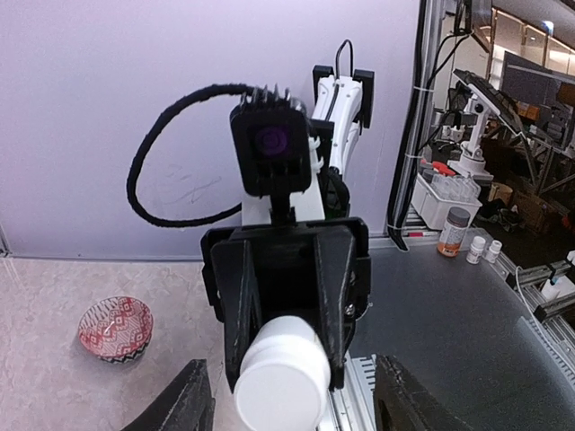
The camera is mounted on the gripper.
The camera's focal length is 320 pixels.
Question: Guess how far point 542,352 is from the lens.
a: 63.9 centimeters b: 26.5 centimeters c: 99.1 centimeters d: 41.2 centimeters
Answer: d

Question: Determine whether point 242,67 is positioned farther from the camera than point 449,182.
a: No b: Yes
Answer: a

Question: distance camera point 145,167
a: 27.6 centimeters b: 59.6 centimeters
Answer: b

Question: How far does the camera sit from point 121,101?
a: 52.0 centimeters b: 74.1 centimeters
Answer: a

